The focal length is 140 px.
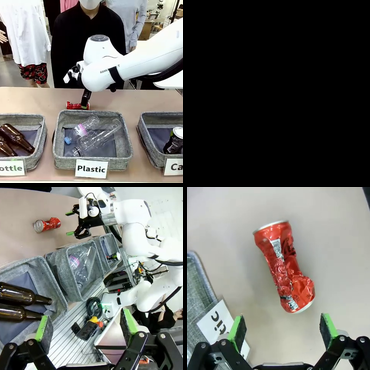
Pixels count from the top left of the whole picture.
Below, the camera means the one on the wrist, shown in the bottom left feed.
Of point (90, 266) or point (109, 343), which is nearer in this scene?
point (90, 266)

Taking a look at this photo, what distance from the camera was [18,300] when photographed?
0.353m

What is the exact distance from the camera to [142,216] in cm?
44.0

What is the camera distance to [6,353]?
0.075 m

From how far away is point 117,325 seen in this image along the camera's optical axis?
1099mm

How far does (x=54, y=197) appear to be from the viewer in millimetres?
657

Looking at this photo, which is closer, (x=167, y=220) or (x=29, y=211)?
(x=29, y=211)

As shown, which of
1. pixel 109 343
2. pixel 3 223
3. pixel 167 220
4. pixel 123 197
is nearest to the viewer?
pixel 3 223

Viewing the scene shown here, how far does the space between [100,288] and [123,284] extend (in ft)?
4.117

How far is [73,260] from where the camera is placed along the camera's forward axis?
60.3cm

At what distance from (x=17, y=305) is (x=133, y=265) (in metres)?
1.936

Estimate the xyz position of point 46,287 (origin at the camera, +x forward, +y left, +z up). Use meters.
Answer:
(0.471, 0.160, -0.032)

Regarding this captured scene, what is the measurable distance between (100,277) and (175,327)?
10.524ft

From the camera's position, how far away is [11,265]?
33.4 centimetres

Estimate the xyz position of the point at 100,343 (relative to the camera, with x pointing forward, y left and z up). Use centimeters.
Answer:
(87.5, -6.7, -44.3)

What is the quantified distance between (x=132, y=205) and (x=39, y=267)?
392 mm

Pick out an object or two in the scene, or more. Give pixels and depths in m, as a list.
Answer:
- Bottle basket [40,276]: 0.460 m

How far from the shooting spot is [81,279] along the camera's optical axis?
0.691m
